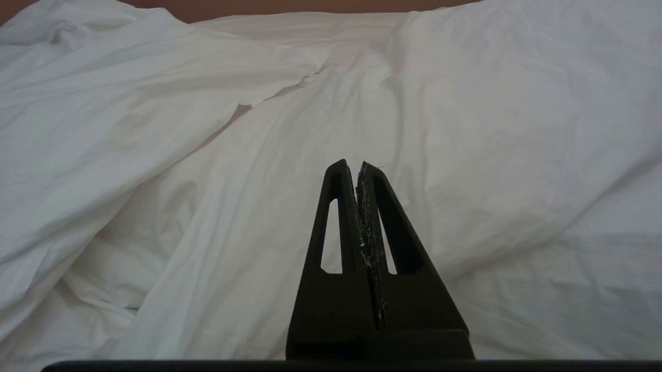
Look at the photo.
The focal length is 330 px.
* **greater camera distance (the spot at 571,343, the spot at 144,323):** the spot at 571,343
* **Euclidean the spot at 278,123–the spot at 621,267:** 39.1 centimetres
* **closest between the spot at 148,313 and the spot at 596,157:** the spot at 148,313
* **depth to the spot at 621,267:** 33.3 centimetres
